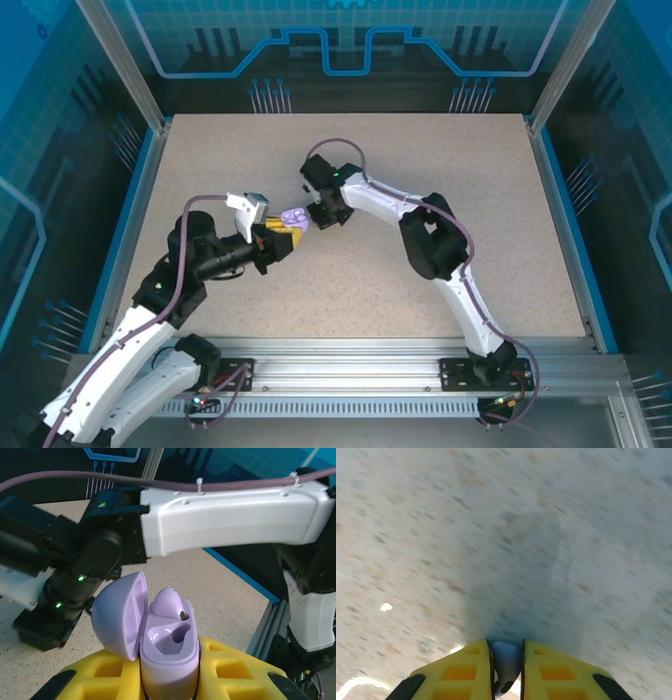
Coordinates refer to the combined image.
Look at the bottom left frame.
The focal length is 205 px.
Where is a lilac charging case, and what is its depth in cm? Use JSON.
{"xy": [170, 658], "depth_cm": 6.3}
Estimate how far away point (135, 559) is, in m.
0.20
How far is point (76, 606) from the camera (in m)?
0.26
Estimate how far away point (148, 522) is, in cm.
18.0
